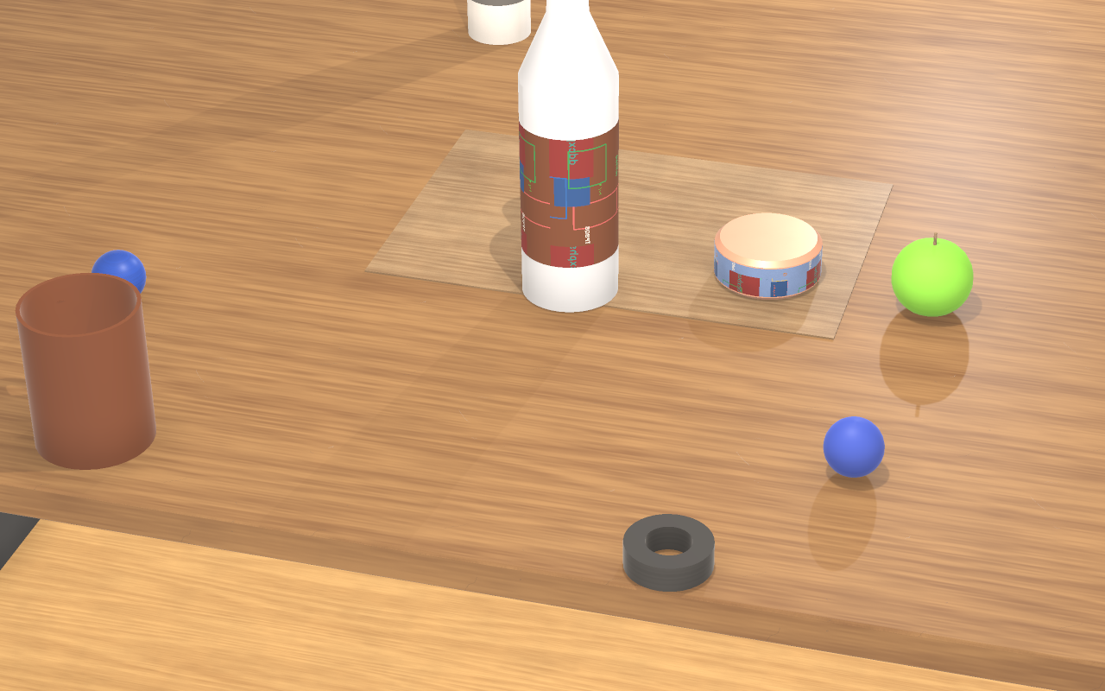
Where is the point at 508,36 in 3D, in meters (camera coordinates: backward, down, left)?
(-2.353, -0.291, 0.042)

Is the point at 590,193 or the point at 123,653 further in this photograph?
the point at 123,653

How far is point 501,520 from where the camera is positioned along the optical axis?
1.71 metres

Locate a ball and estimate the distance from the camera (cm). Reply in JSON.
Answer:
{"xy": [854, 446], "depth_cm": 172.4}

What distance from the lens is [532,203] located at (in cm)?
190.5

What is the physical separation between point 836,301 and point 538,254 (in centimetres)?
23.7

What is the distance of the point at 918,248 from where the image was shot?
1.91m

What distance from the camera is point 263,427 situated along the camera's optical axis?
181.4 cm

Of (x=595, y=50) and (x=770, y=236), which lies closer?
(x=595, y=50)

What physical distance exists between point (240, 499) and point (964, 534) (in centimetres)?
49.9

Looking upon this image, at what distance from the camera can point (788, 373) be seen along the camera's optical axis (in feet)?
6.12

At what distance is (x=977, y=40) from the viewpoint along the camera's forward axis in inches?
92.64

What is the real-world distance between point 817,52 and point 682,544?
79.1cm

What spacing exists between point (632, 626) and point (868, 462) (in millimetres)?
1175

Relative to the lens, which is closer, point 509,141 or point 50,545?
point 509,141

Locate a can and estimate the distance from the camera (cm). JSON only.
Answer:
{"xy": [767, 256], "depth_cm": 194.2}

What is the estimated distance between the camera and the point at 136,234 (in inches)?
80.98

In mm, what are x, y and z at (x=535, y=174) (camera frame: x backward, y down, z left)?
(-1888, -130, 13)

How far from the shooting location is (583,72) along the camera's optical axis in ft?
6.04
